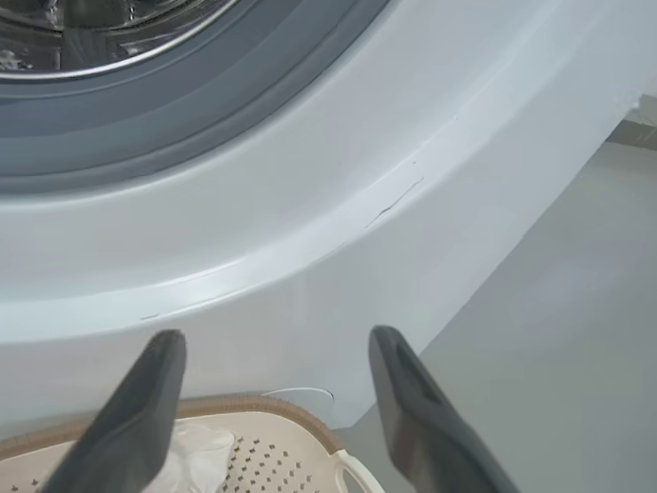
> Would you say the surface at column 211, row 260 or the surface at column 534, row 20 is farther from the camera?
The surface at column 211, row 260.
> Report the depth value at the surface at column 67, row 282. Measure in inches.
9.0 in.
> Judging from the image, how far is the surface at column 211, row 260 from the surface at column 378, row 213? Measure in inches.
3.7 in.
